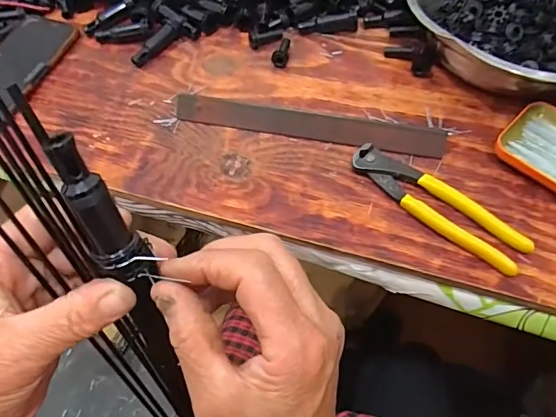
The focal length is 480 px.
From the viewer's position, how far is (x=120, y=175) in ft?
1.536

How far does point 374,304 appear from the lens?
1.111m

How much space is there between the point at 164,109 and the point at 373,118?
21.9 cm

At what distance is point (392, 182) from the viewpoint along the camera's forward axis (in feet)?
1.422

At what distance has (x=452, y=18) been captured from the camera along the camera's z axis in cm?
51.9

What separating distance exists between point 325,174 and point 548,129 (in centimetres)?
21.4

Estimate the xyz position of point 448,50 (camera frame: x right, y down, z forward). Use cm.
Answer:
(17.5, -16.2, 49.1)

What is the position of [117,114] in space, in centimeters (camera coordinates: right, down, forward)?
(-17.1, -10.0, 51.1)

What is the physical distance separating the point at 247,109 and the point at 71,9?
289mm

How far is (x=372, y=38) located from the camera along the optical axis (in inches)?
21.51

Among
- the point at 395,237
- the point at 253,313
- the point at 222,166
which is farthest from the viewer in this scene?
the point at 222,166

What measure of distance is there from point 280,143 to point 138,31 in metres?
0.234

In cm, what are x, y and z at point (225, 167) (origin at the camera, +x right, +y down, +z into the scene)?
(-5.1, -4.0, 46.5)

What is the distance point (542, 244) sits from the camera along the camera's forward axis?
402 mm

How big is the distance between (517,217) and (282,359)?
0.300 m

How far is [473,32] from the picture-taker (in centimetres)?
50.2

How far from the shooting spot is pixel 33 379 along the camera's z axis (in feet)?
0.731

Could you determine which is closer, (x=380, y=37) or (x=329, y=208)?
(x=329, y=208)

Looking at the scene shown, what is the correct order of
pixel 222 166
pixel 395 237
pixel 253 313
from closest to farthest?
pixel 253 313 → pixel 395 237 → pixel 222 166

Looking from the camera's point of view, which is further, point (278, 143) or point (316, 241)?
point (278, 143)

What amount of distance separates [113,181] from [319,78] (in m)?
0.241

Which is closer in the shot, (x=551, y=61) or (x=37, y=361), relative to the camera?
(x=37, y=361)

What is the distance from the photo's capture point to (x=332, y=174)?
17.80 inches
